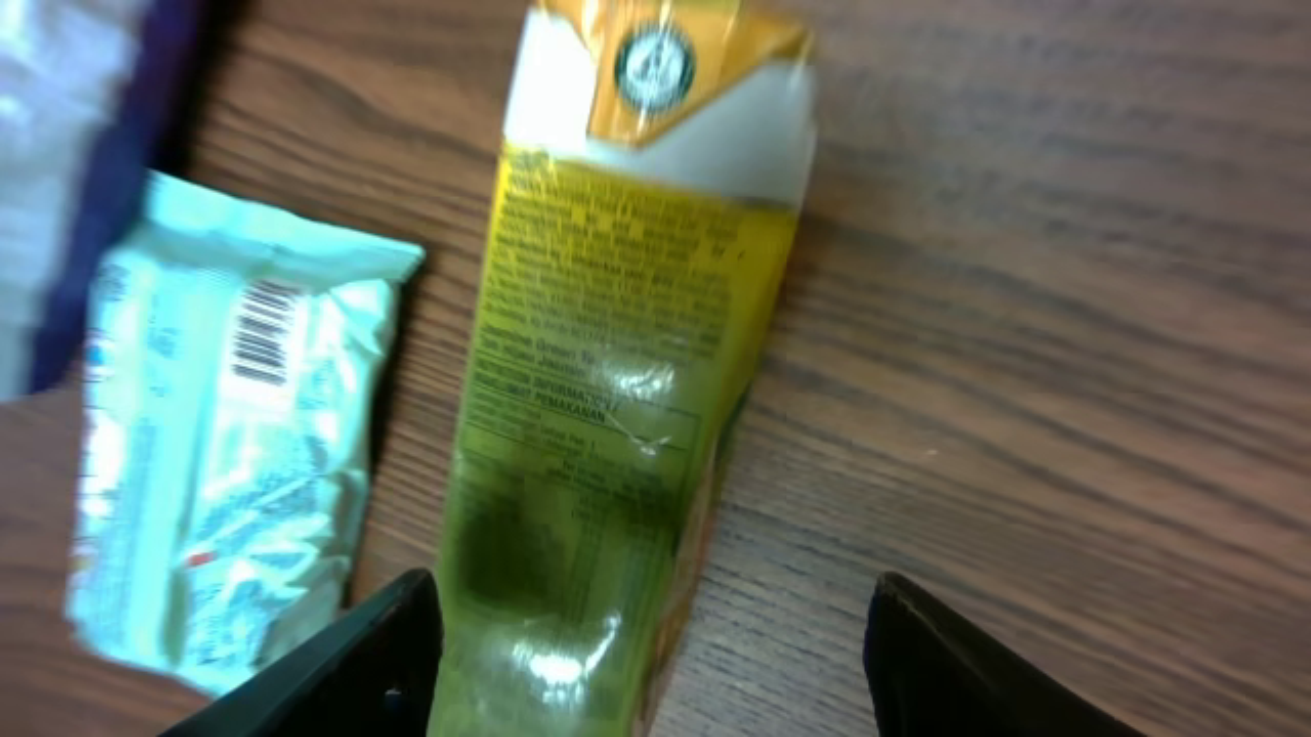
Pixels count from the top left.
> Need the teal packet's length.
0.12 metres
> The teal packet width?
0.07 metres
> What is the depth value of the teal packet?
0.15 metres
